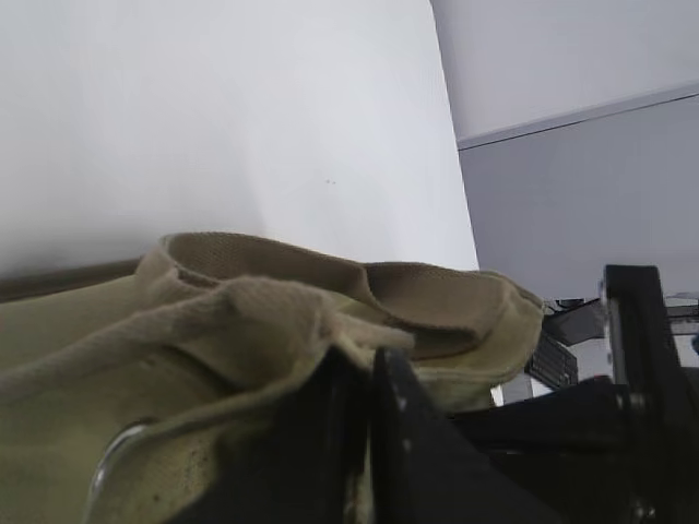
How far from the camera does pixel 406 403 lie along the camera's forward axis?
9.2cm

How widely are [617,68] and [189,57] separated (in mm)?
513

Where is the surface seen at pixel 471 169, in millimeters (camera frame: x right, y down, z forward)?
(274, -168, 1211)

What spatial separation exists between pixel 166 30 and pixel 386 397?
0.309 m

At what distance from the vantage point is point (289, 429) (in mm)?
84

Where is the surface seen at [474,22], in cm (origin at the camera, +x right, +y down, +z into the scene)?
(16.6, -29.4, 71.6)

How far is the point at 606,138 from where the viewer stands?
3.509ft

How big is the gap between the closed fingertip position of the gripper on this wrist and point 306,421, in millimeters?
36

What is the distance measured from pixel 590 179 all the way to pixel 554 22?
0.506 metres

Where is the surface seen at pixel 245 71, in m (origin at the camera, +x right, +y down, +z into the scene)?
(-0.075, -0.124, 0.386)

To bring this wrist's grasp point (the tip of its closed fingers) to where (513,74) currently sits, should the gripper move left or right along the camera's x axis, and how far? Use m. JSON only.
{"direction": "right", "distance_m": 0.210}

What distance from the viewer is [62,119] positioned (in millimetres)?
271

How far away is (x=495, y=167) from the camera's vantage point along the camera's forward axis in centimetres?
118.4

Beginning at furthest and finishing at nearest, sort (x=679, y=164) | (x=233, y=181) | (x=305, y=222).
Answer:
(x=679, y=164) > (x=305, y=222) > (x=233, y=181)

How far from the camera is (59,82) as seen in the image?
0.889 feet

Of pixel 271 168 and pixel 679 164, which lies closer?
pixel 271 168

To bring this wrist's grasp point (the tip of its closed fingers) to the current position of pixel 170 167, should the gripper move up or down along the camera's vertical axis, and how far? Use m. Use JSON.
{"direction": "up", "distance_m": 0.081}

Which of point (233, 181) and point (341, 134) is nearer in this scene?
point (233, 181)

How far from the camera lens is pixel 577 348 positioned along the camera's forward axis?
1563mm

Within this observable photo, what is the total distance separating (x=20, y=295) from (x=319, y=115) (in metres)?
0.280

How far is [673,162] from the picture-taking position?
101.6 cm

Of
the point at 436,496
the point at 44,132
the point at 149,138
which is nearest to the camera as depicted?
the point at 436,496

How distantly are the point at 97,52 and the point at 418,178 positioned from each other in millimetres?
390

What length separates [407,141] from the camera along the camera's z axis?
60.0 centimetres

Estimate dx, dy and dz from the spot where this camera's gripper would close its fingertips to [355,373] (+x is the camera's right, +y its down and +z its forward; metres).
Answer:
(-0.002, -0.011, -0.018)

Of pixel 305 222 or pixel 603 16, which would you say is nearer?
pixel 305 222

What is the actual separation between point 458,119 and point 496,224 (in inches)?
19.17
